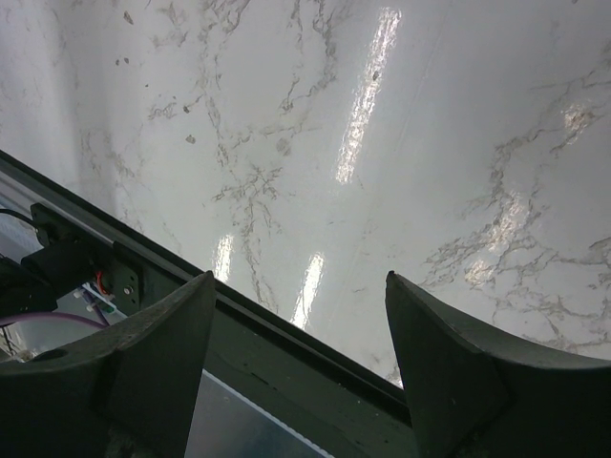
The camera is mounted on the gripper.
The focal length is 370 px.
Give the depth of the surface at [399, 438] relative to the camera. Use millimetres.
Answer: Roughly 357 millimetres.
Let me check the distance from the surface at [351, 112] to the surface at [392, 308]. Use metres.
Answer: Roughly 0.149 metres in a straight line.
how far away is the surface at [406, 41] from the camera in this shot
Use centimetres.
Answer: The surface at [406, 41] sits about 21.0 centimetres away.
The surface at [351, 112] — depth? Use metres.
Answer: Close to 0.243 metres.
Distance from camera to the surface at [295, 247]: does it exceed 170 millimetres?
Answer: yes
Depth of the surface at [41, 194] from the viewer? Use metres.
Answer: The depth is 0.490 metres.
